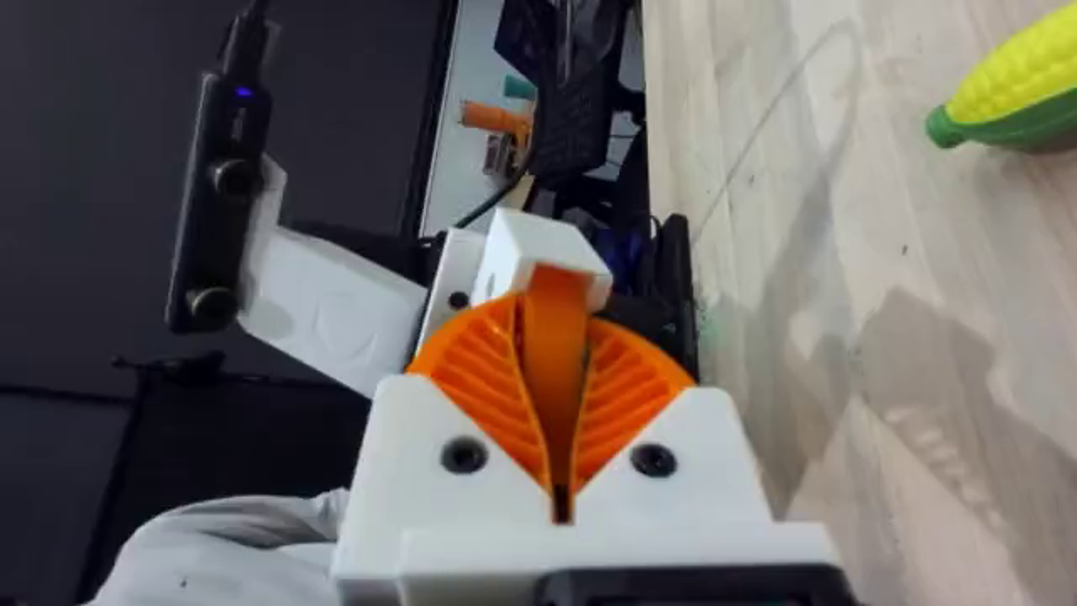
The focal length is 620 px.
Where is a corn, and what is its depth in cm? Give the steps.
Location: (1012, 108)
Endpoints: (993, 53), (1044, 139)
Size in the image = √((1044 - 993)² + (139 - 53)²) = 100 px
True size ≈ 3.1 cm
Depth = focal length × true size / size in the image = 620 × 3.1 / 100 = 19.2 cm
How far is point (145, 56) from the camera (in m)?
2.262
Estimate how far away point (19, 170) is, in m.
2.089
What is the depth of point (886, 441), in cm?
25.3
